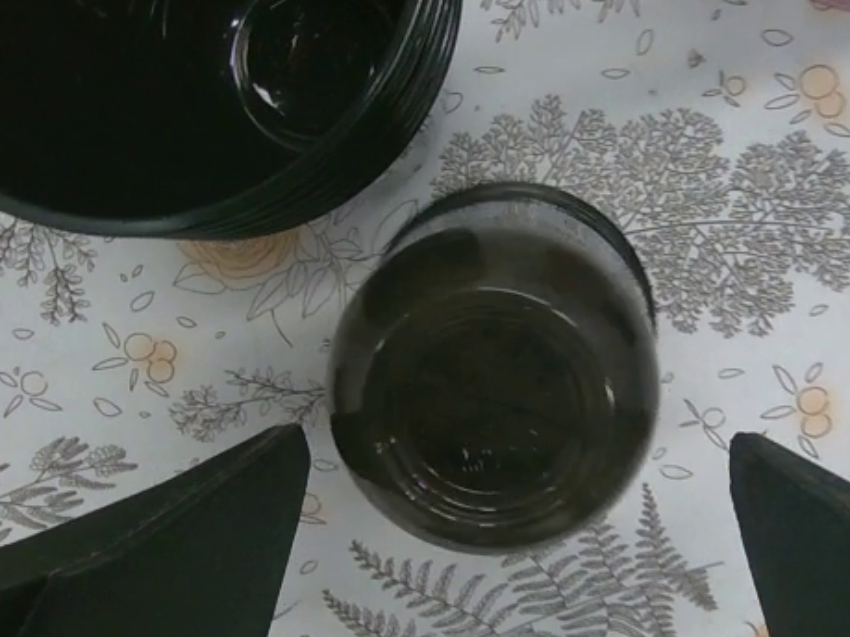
Centering the tool tip on the lidless black cup at (189, 74) calls for a sideways translation of 3.0 inches left.
The approach-axis offset between the TCP and the lidless black cup at (189, 74) is 3.0 inches.
